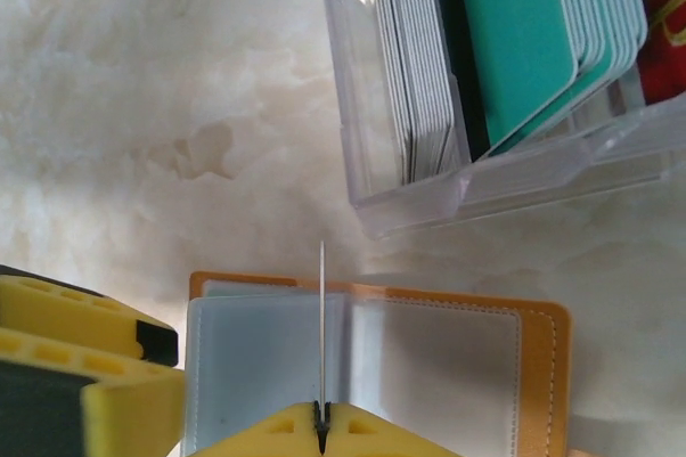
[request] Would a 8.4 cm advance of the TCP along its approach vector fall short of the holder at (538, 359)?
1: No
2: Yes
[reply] 1
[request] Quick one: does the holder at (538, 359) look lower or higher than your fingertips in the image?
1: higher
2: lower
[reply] 1
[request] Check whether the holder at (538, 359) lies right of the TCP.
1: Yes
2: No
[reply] 1
